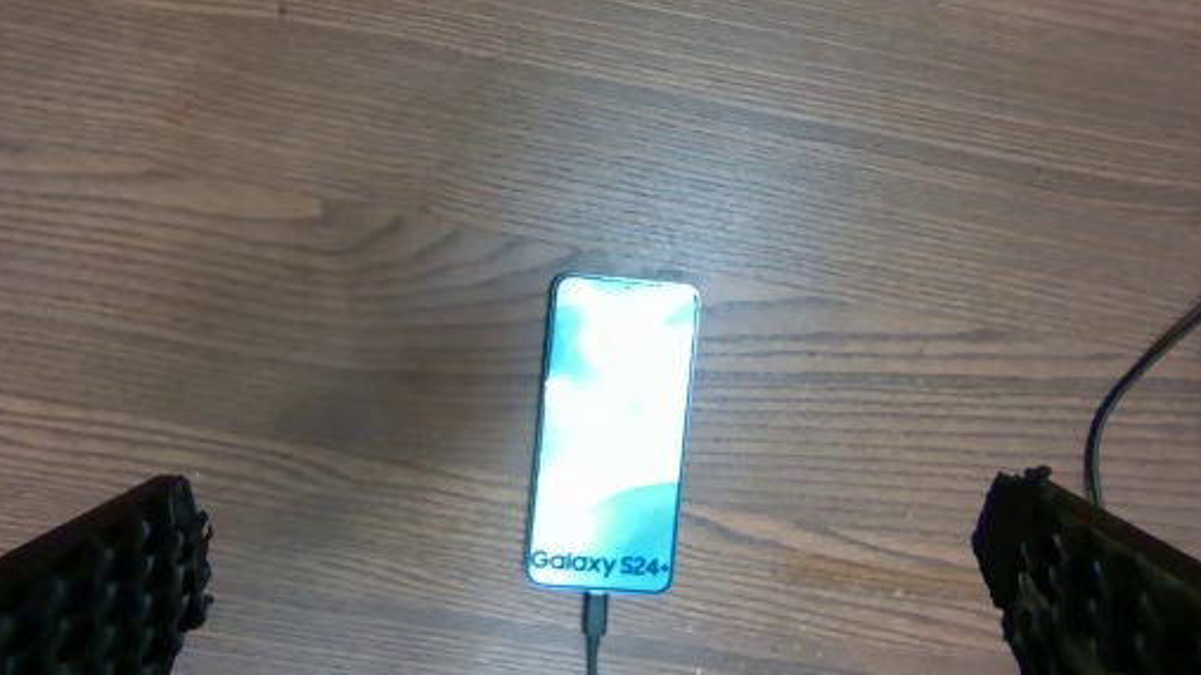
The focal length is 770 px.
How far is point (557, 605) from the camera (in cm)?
39.2
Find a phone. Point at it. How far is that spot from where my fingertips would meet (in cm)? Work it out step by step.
Where the fingertips would meet: at (574, 523), depth ~ 9.5 cm
Phone: at (621, 332), depth ~ 39.2 cm
Ahead = object depth - fingertip depth = 39.2 - 9.5 = 29.7 cm
Right of the fingertips ~ 2.1 cm
Down from the fingertips ~ 0.8 cm
Distance = sqrt(ahead**2 + right**2 + down**2) = sqrt(29.7**2 + 2.1**2 + 0.8**2) = 29.8 cm
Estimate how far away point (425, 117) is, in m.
0.396
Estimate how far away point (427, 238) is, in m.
0.394
